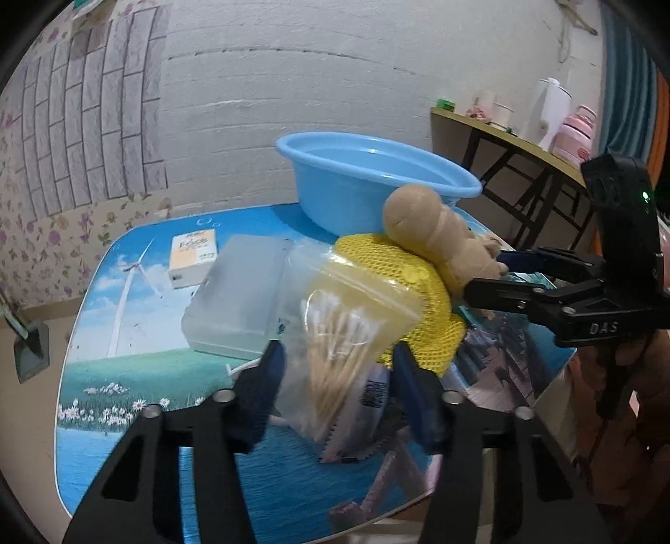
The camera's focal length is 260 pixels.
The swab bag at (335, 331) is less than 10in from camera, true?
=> yes
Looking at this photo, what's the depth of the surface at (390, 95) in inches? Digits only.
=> 26.7
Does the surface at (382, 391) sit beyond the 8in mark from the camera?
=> no
